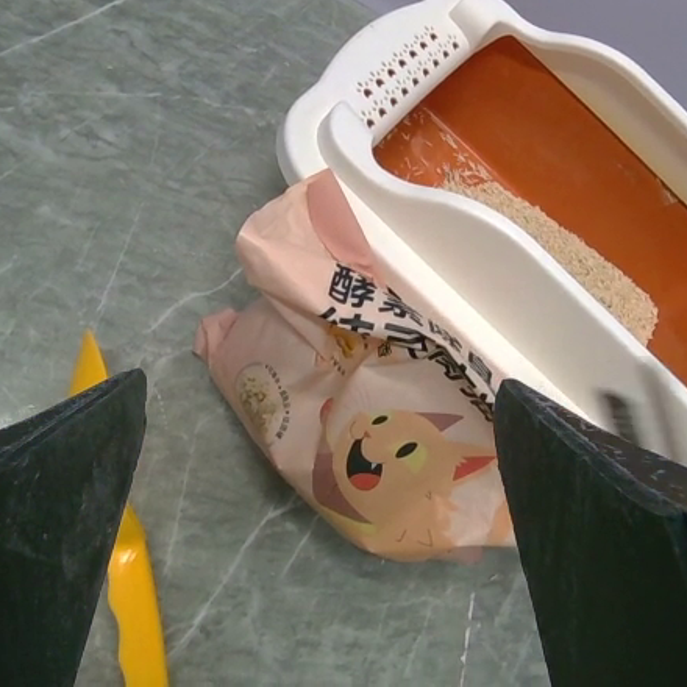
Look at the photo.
To center on the crinkled cat-print paper bag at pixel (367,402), the arm must translate right.
Measured along the approach axis, the fingertips are short of the crinkled cat-print paper bag by 8.9 centimetres.
